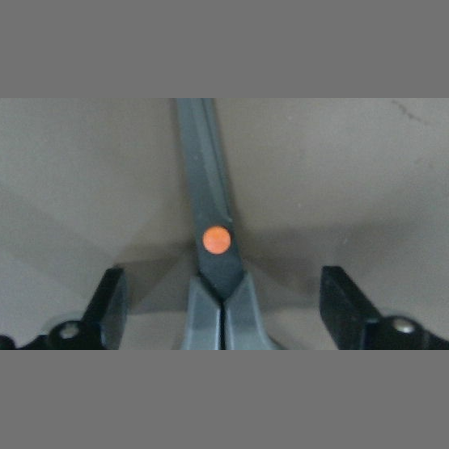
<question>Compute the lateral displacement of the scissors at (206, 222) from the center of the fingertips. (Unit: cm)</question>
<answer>left 0.7 centimetres</answer>
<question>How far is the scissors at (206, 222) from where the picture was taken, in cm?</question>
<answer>14.0 centimetres</answer>
